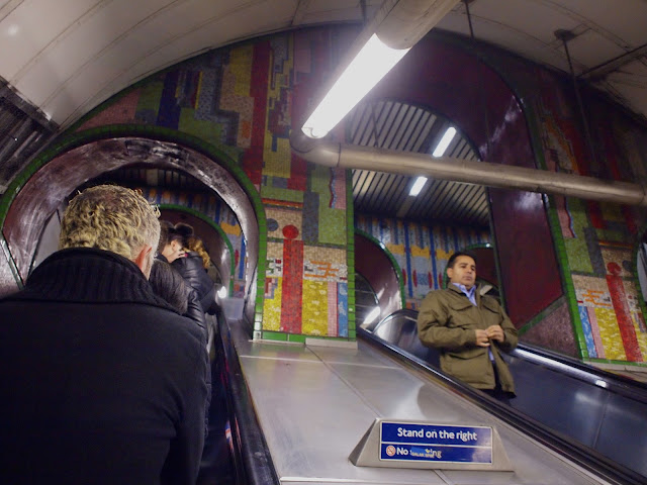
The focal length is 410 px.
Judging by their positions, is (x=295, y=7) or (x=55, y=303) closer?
(x=55, y=303)

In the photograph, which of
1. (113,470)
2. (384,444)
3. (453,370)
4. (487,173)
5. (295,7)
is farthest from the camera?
(295,7)

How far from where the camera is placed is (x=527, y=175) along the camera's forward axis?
4508mm

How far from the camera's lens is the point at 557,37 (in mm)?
5742

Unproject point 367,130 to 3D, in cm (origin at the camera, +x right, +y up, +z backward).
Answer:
(87, 222, -812)

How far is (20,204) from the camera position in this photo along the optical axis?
13.8ft

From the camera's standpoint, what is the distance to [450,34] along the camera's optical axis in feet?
19.9

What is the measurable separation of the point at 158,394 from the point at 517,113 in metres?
6.35

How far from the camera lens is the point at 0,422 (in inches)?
30.7

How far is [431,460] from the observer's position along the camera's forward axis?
1383 mm

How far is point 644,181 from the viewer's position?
594cm

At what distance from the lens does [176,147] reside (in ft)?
15.9

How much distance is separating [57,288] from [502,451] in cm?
156

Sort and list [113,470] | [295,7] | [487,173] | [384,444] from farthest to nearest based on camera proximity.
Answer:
[295,7]
[487,173]
[384,444]
[113,470]

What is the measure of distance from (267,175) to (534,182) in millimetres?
3048

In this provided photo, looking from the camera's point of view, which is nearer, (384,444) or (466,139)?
(384,444)

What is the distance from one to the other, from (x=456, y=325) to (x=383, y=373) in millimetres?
734

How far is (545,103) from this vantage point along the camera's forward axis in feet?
19.9

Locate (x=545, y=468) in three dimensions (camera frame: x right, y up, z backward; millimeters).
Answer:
(911, -927, -1676)

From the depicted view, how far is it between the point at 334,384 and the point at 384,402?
38 cm

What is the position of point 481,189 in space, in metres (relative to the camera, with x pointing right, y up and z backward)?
(3.80, 1.28, -9.82)

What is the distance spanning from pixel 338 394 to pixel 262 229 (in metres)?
2.65

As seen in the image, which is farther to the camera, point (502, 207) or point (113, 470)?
point (502, 207)
